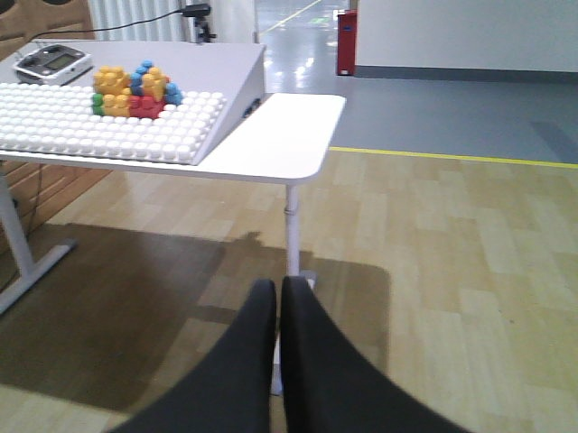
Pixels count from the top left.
Query: Which of the point at (x=35, y=235) and the point at (x=135, y=311) is at the front, depth-wise?
Result: The point at (x=135, y=311).
Query: From the camera, how far is the point at (x=314, y=193) (centimeters)? No need to be exact. Write numbers in words.
Result: Two hundred nineteen centimetres.
Query: Need the closer of the point at (x=112, y=301) and the point at (x=183, y=65) to the camera.
Result: The point at (x=183, y=65).
Query: Would you say the point at (x=498, y=147) sits under 400 centimetres away from the camera?
Result: Yes.
Query: What's the 3D distance the point at (x=164, y=262) to the point at (x=35, y=235) (centimeters)? No need to be exact. Write numbers in words.
Result: Sixty-one centimetres.
Query: Please tell me the depth of the point at (x=164, y=262) as seen from the camera. I need it in centimeters. No need to be exact. Write numbers in words.
Result: One hundred sixty-nine centimetres.
Query: Distance between the point at (x=498, y=147) and the point at (x=183, y=65) please
I need it in centimeters. No need to be exact. Write numbers in words.
Result: Two hundred nineteen centimetres.
